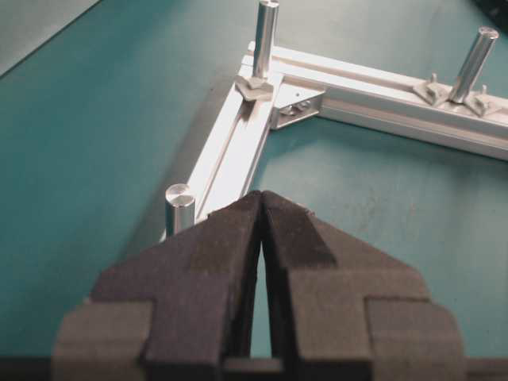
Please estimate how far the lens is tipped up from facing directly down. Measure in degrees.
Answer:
42
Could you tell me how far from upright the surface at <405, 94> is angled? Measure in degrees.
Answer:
79
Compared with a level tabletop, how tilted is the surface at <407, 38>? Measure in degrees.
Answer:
0
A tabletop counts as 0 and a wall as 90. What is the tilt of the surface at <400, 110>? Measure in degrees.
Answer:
72
